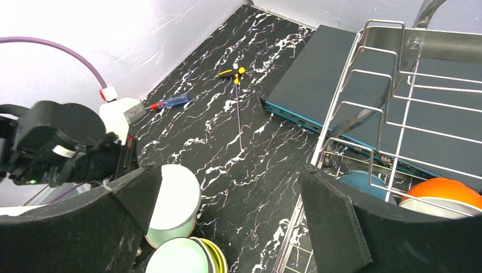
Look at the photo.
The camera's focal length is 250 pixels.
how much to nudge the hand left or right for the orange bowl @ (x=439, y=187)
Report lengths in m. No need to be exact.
0.30 m right
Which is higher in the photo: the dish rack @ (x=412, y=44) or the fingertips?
The dish rack @ (x=412, y=44)
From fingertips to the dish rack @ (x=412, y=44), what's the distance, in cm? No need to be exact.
Approximately 20 cm
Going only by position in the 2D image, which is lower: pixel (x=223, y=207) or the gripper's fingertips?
Pixel (x=223, y=207)
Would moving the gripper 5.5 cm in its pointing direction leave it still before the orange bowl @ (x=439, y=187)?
Yes
